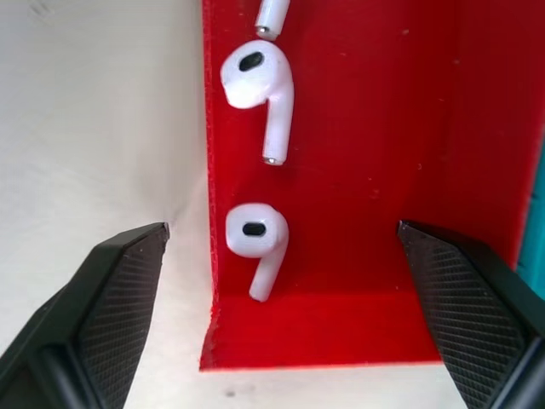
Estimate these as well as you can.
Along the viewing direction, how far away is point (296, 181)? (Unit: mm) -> 101 mm
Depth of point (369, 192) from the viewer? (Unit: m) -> 0.102 m
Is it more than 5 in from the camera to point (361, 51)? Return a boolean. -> False
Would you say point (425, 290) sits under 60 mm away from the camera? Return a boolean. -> False
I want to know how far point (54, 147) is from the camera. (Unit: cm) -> 10.0 cm
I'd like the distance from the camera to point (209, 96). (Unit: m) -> 0.097 m
